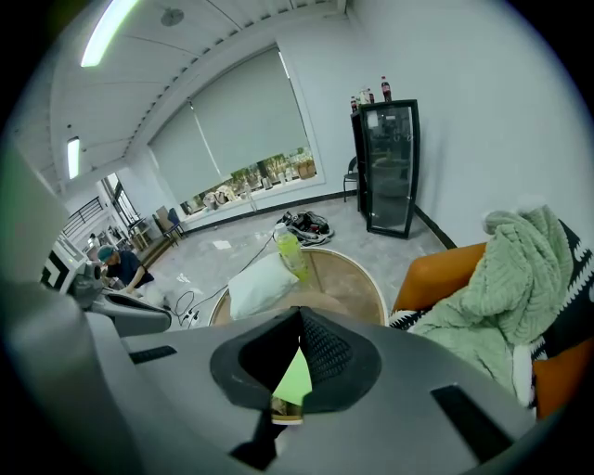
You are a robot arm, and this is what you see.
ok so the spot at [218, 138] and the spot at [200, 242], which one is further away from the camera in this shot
the spot at [200, 242]

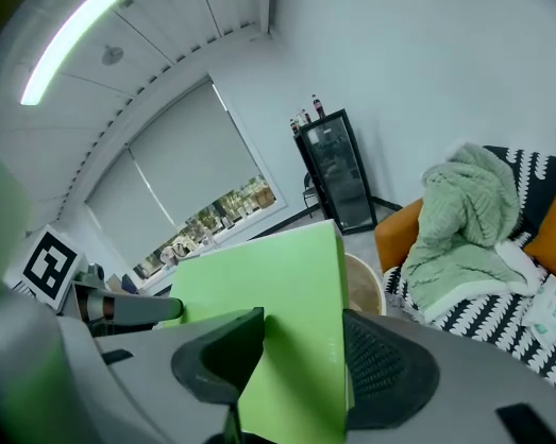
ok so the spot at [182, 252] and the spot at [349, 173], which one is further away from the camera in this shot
the spot at [182, 252]

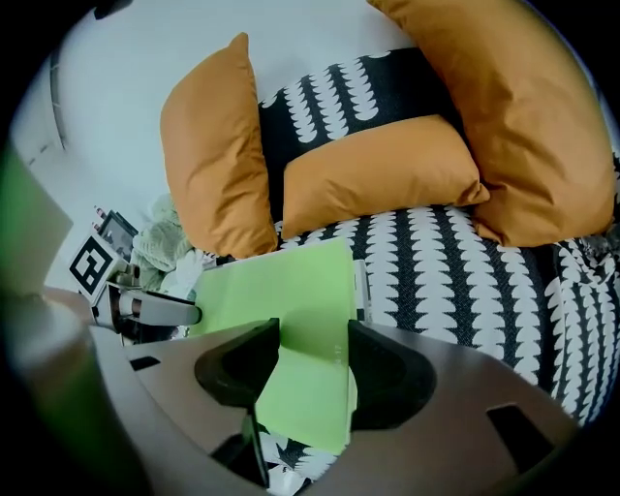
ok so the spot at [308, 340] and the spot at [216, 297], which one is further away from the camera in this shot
the spot at [216, 297]

